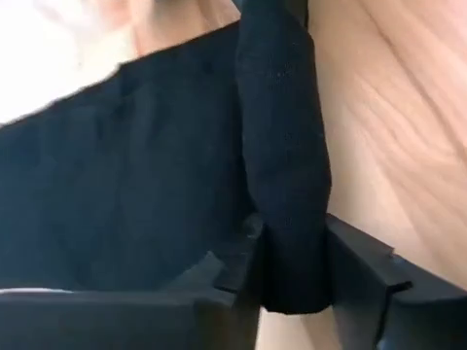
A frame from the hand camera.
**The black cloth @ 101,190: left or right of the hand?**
left

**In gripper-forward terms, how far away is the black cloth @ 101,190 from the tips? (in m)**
0.055

